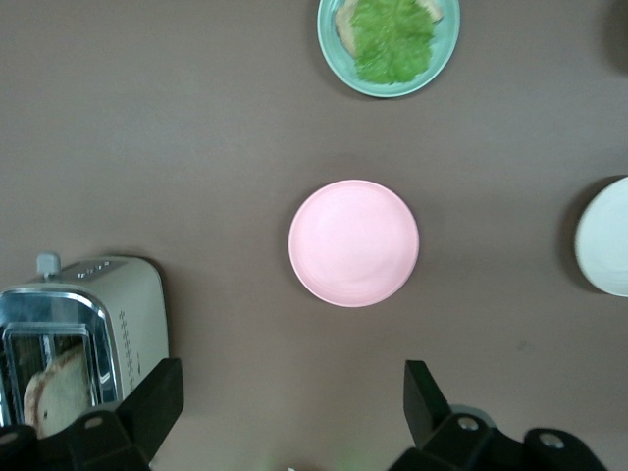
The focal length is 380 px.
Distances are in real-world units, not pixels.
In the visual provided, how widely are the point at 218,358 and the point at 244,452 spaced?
0.19 meters

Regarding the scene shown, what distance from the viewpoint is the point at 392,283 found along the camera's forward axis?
0.61 m

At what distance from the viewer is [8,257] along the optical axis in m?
0.61

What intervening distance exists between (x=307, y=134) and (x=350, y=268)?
22.1cm

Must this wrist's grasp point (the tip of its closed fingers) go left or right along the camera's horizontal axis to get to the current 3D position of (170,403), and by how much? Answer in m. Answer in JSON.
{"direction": "left", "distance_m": 0.044}

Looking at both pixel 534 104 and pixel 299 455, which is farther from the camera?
pixel 299 455

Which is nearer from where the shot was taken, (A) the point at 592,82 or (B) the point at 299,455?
(A) the point at 592,82

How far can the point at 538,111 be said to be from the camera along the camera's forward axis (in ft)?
1.90

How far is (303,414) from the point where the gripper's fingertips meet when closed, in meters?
0.57

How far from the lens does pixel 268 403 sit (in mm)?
668

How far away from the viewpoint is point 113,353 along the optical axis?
1.525 ft

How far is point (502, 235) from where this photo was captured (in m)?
0.61

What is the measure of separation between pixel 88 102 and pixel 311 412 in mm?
622

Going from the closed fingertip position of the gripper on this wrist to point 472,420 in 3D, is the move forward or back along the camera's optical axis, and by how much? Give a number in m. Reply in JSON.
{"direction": "back", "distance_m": 0.060}

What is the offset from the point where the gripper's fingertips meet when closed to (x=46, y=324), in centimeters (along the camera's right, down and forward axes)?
(-31.5, 3.9, 28.8)

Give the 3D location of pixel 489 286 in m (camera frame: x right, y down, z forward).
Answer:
(0.286, 0.077, 0.630)

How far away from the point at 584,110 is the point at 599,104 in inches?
0.91

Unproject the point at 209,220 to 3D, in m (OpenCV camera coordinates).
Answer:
(-0.171, -0.031, 0.606)

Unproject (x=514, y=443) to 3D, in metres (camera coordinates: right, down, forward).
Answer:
(0.055, 0.057, 0.105)

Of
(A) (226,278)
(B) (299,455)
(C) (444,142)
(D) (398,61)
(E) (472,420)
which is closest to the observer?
(E) (472,420)

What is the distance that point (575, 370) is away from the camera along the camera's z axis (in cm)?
66.0

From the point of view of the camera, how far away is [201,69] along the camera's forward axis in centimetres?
56.3

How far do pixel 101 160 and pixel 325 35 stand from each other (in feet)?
1.27

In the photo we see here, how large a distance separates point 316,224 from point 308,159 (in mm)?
101

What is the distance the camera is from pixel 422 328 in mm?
644

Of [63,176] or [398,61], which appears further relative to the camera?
[63,176]

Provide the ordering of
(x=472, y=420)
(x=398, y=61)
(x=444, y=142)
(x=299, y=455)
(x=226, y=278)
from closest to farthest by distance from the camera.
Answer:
(x=472, y=420)
(x=398, y=61)
(x=444, y=142)
(x=226, y=278)
(x=299, y=455)
